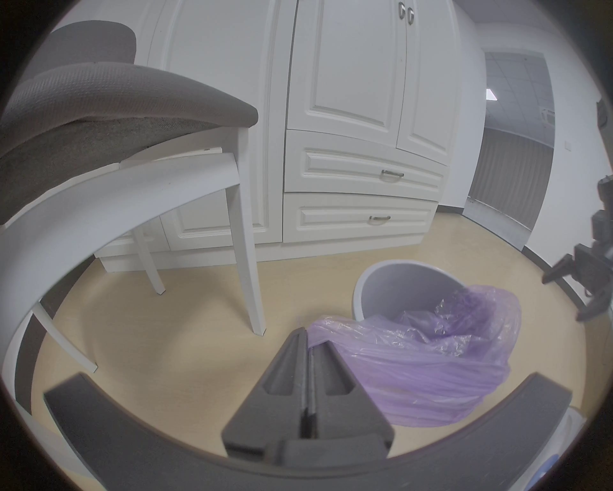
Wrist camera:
Query: please estimate depth for point <220, 337>
Report lengths in mm. Tell me briefly.
Result: Looks like 351 mm.
Query: For this image, determine the depth of point <247, 120>. Report lengths in mm. Answer in a sentence.
Result: It's 138 mm away.
Query: Distance of point <336, 305> from the lens? Report lengths in mm. Answer in a sentence.
Result: Point <336, 305> sits about 476 mm away.
Query: I'm trying to figure out how much farther back point <274, 170> is than point <275, 339>. Any idea? Report lengths in mm. Tell me briefly.
Result: About 84 mm further away.
